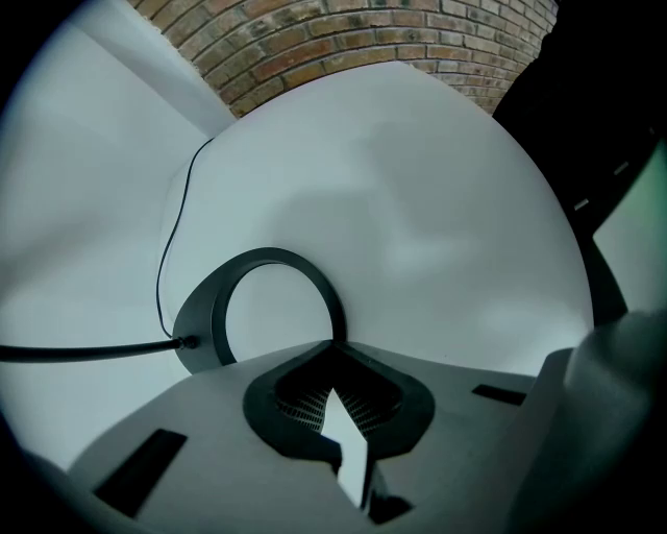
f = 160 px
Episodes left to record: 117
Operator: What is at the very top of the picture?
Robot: It is a brick-patterned surface in brown and tan tones.
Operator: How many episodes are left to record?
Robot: There are 117 episodes left to record.
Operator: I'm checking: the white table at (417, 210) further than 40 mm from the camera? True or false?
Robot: True
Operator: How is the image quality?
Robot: Dim, slightly soft, with fisheye distortion.
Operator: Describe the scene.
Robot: A wide-angle view looks over a smooth white surface, with a brick-patterned area beyond it. A dark ring-shaped object with a thin cable sits on the left side of the surface. Grey and black parts of the gripper fill the bottom of the view.
